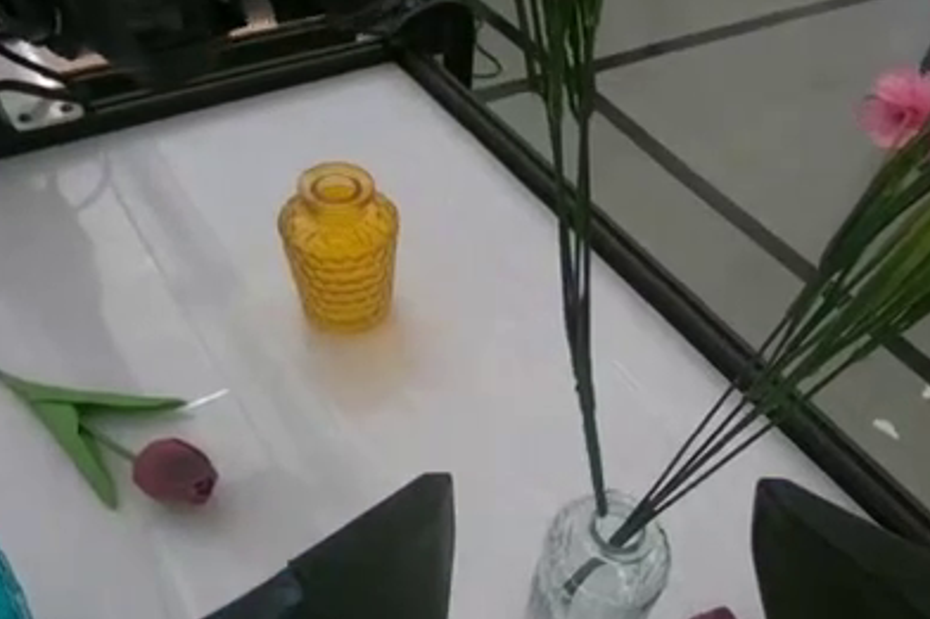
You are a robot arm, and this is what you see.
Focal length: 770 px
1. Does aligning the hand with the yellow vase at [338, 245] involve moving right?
No.
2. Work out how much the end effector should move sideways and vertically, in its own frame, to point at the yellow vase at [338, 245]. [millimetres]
Left 131 millimetres, then down 35 millimetres.
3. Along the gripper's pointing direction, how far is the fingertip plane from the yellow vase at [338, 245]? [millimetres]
361 millimetres.
